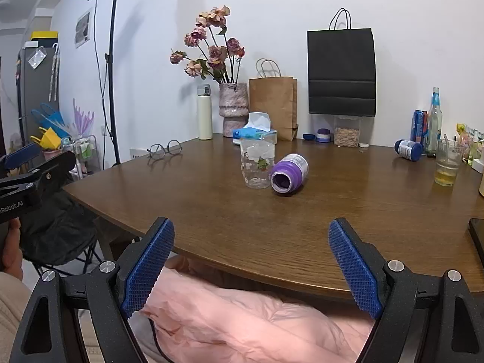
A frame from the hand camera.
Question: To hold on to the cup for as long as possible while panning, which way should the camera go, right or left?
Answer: right

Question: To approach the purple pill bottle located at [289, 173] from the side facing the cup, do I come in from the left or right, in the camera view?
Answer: right

